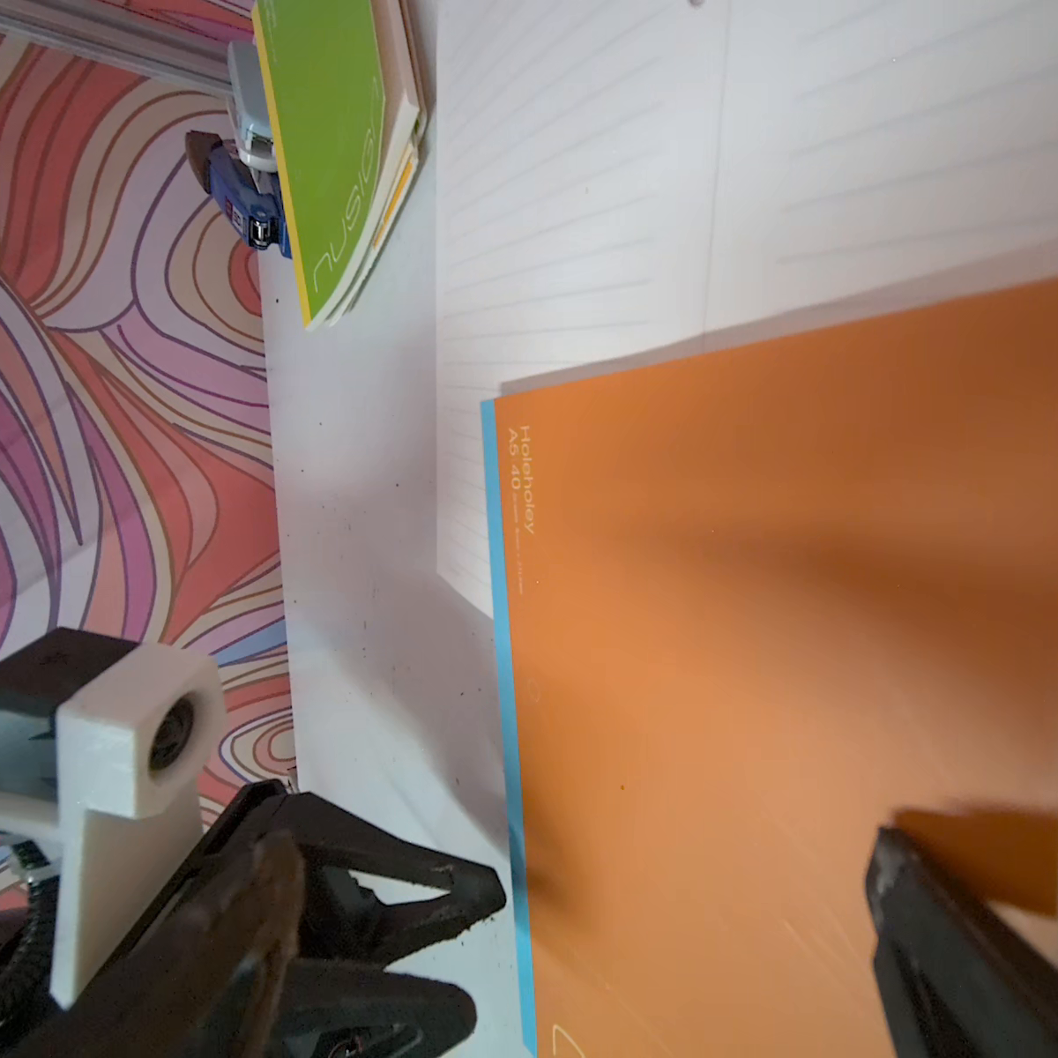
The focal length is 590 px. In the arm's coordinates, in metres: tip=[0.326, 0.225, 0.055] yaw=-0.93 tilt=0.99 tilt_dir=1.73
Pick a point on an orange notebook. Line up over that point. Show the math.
Orange notebook: at (781, 642)
Going straight down, the gripper lands at: (765, 790)
Error right in the picture: about 0.004 m
Error up in the picture: about 0.029 m
Picture right, in the arm's axes = (cos(yaw), sin(yaw)) = (cos(-0.93), sin(-0.93)) = (0.598, -0.802)
Picture up, in the arm's axes = (-sin(yaw), cos(yaw)) = (0.802, 0.598)
Move = error right * picture right + error up * picture up = 0.004 * (0.598, -0.802) + 0.029 * (0.802, 0.598) = (0.026, 0.014) m
Target = tip + move = (0.326, 0.225) + (0.026, 0.014) = (0.352, 0.239) m
Distance to move = sqrt(0.026^2 + 0.014^2) = 0.030 m
Lined up to begin with (within 0.02 m)? 0.030 >= 0.02, so no
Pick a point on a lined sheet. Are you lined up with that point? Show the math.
Lined sheet: at (599, 183)
Going straight down, the gripper lands at: (765, 790)
Error right in the picture: about -0.050 m
Error up in the picture: about 0.127 m
Picture right, in the arm's axes = (cos(yaw), sin(yaw)) = (cos(-0.93), sin(-0.93)) = (0.598, -0.802)
Picture up, in the arm's axes = (-sin(yaw), cos(yaw)) = (0.802, 0.598)
Move = error right * picture right + error up * picture up = -0.050 * (0.598, -0.802) + 0.127 * (0.802, 0.598) = (0.072, 0.116) m
Target = tip + move = (0.326, 0.225) + (0.072, 0.116) = (0.398, 0.341) m
Distance to move = sqrt(0.072^2 + 0.116^2) = 0.137 m
Lined up (within 0.02 m)? 0.137 >= 0.02, so no
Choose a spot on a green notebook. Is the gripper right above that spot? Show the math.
Green notebook: at (331, 155)
Going straight down, the gripper lands at: (765, 790)
Error right in the picture: about -0.254 m
Error up in the picture: about 0.210 m
Picture right, in the arm's axes = (cos(yaw), sin(yaw)) = (cos(-0.93), sin(-0.93)) = (0.598, -0.802)
Picture up, in the arm's axes = (-sin(yaw), cos(yaw)) = (0.802, 0.598)
Move = error right * picture right + error up * picture up = -0.254 * (0.598, -0.802) + 0.210 * (0.802, 0.598) = (0.017, 0.329) m
Target = tip + move = (0.326, 0.225) + (0.017, 0.329) = (0.343, 0.554) m
Distance to move = sqrt(0.017^2 + 0.329^2) = 0.329 m
Lined up (within 0.02 m)? 0.329 >= 0.02, so no
